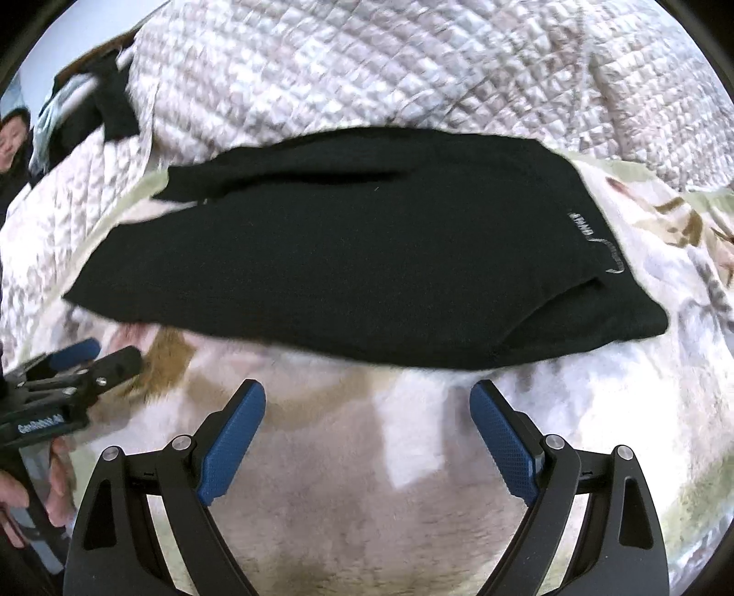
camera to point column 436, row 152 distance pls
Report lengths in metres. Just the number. 0.264
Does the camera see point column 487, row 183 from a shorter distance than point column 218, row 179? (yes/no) Yes.
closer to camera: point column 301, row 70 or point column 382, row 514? point column 382, row 514
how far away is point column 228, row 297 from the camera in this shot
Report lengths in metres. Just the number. 0.176
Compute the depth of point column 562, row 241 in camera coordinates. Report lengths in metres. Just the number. 0.163
